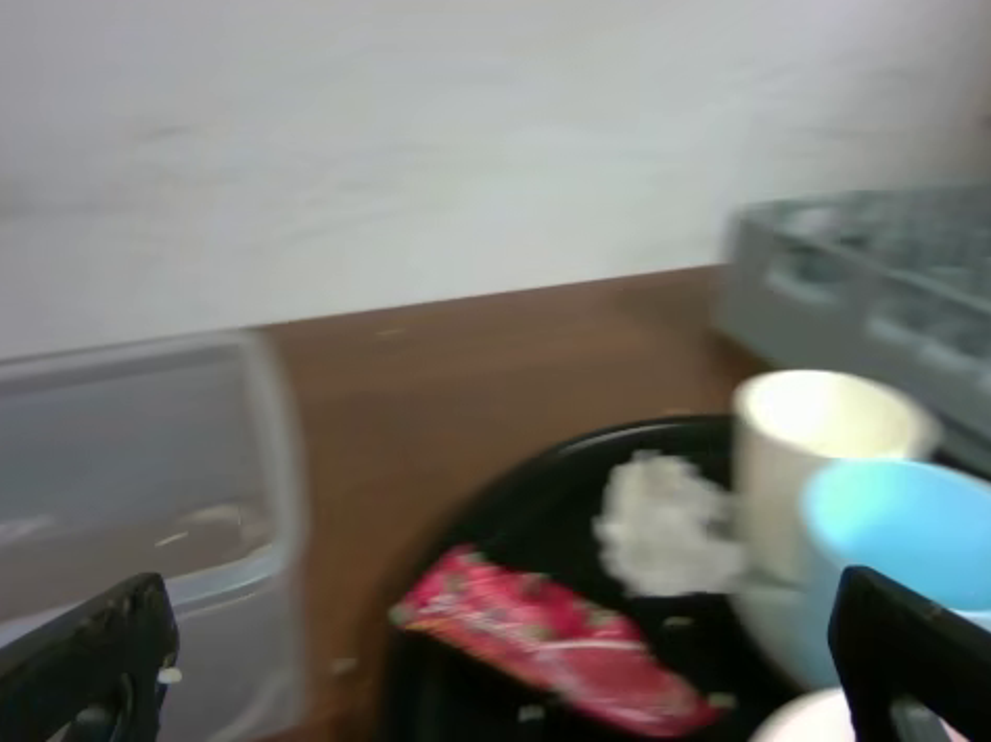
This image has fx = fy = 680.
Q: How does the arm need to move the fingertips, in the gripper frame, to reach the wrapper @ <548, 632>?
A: 18 mm right, 158 mm down and 141 mm forward
